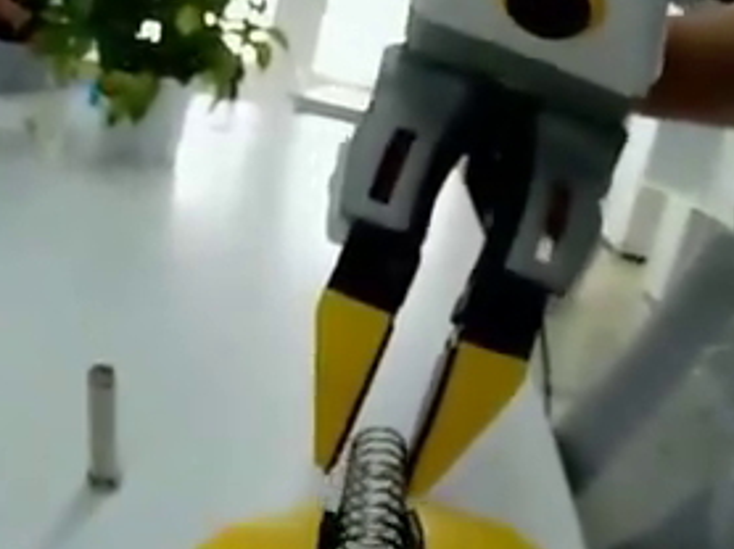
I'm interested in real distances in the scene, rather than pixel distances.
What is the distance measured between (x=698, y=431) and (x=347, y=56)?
15.466ft

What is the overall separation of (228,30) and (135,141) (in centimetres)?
21.4

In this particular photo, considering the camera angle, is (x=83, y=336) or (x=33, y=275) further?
(x=33, y=275)

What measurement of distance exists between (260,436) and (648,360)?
0.230 meters

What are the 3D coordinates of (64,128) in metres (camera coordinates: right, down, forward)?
(-0.460, -0.217, 0.737)

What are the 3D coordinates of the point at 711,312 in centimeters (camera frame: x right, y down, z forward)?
(20.1, 2.5, 28.2)

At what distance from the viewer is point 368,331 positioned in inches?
5.79

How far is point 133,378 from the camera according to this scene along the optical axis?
0.290m

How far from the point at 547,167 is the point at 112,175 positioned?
2.133ft

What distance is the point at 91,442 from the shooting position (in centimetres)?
20.2

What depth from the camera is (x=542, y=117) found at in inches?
6.42

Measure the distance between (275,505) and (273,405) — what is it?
80 mm

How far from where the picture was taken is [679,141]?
4.000 m

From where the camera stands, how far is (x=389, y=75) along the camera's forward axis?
16.5 centimetres

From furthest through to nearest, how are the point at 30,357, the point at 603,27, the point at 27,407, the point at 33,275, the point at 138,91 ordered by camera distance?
the point at 138,91
the point at 33,275
the point at 30,357
the point at 27,407
the point at 603,27

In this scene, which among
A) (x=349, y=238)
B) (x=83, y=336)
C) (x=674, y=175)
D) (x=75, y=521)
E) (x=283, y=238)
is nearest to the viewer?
(x=349, y=238)

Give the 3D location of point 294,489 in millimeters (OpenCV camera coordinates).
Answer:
(-34, 99, 243)

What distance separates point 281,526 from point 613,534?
25.9 cm

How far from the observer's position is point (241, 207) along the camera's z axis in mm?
661

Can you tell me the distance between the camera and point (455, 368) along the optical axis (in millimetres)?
146

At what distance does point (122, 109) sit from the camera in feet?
2.279

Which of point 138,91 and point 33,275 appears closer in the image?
point 33,275

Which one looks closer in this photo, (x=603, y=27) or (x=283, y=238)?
(x=603, y=27)
